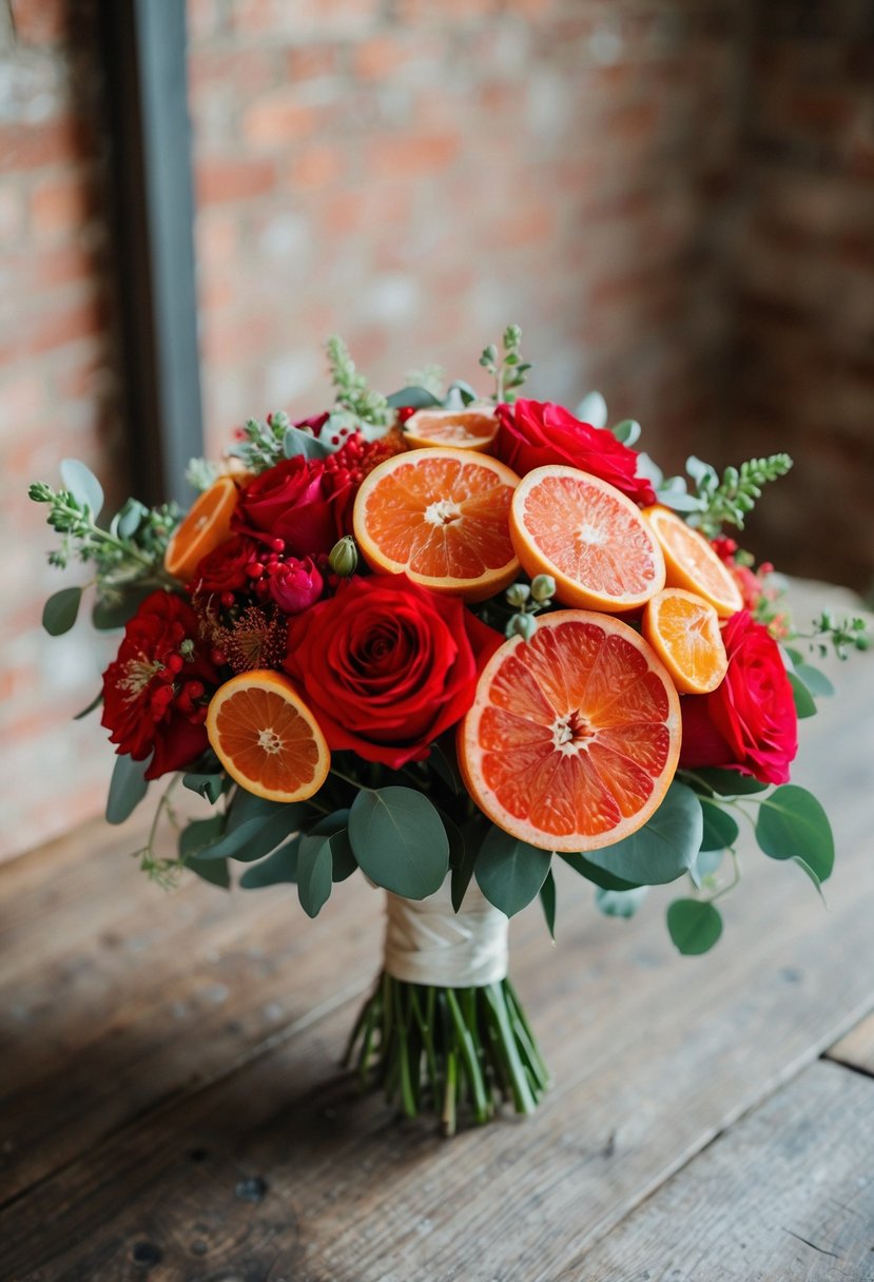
Q: Is the white ribbon wrap's width bigger than 11 cm? Yes or no?
A: no
Q: Is the citrus slice located at (x=571, y=734) more than 5 cm in width? Yes or no?
A: yes
Q: Estimate depth: the white ribbon wrap. Reply in plain English.
A: From where the picture was taken, the white ribbon wrap is about 86.8 cm away.
Q: How far into the scene is the citrus slice located at (x=571, y=734), counting from the camera? Reply in plain English.
A: The depth of the citrus slice located at (x=571, y=734) is 76.9 cm.
Q: the depth at the bouquet of flowers located at (x=453, y=684)? Reply in plain English.
A: The depth of the bouquet of flowers located at (x=453, y=684) is 74.6 cm.
